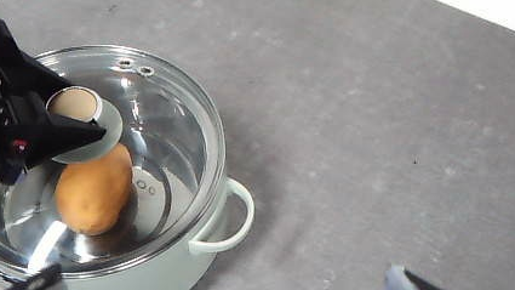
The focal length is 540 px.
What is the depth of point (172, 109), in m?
0.54
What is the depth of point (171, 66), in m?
0.53
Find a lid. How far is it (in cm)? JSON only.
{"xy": [172, 137], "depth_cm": 56.0}
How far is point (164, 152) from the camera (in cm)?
57.9
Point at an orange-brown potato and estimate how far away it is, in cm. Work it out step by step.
Location: (93, 188)
Edge pixels: (59, 210), (131, 179)
Span in pixels = sqrt((131 - 59)^2 + (210 - 179)^2) = 78 px
Physical span ≈ 7.1 cm
Distance from the camera = focal length * physical span / span in pixels = 540 * 7.1 / 78 = 49.2 cm
